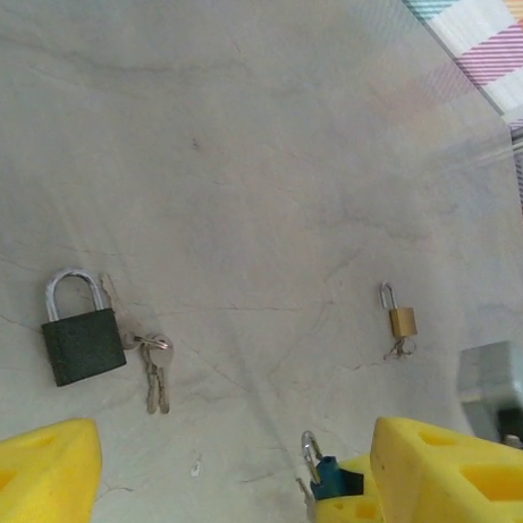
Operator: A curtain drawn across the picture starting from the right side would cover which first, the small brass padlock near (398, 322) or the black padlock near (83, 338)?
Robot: The small brass padlock
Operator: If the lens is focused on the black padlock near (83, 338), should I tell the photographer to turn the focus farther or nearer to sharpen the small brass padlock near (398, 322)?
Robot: Farther
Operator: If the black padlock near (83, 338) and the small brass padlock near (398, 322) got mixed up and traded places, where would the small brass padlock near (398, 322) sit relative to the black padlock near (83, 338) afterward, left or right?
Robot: Left
